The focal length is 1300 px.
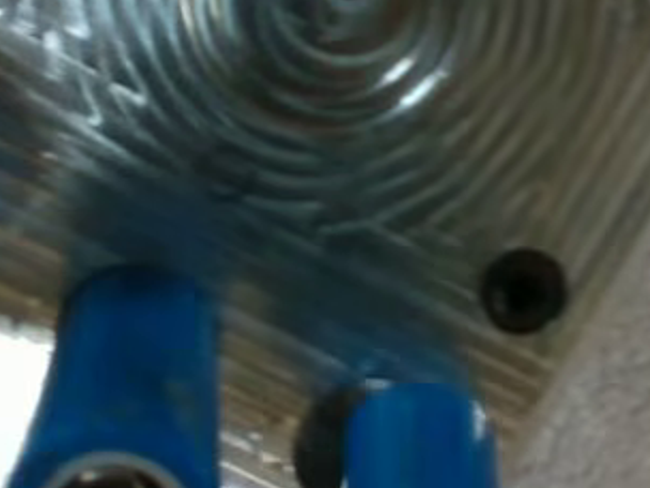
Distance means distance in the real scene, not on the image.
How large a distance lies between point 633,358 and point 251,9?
10.6 cm

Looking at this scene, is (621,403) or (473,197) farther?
(621,403)

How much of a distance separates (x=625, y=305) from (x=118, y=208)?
0.332 feet

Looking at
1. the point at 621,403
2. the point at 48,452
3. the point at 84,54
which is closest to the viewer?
the point at 48,452

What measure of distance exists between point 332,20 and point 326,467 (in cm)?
5.2

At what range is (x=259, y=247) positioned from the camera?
0.480 feet

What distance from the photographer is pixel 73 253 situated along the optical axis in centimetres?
14.4

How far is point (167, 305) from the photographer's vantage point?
0.139 metres

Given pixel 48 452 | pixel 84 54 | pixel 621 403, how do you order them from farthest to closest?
pixel 621 403, pixel 84 54, pixel 48 452

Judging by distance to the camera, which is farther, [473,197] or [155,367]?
[473,197]

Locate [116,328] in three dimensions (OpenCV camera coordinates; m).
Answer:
(-0.021, 0.008, 0.130)

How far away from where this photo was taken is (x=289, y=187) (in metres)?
0.145

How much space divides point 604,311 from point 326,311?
0.108 feet

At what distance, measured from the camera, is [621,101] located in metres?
0.145

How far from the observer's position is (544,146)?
0.146m

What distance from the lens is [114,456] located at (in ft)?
0.348

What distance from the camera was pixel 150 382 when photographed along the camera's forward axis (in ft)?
0.389

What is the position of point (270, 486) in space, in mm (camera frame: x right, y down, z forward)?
(-6, 29, 153)

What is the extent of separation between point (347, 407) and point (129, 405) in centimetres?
4.4

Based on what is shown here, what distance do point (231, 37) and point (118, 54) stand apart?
12 mm

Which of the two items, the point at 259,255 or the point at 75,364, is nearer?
the point at 75,364

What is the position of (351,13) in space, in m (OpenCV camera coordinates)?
(0.003, -0.025, 0.141)

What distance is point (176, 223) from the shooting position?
0.475 feet
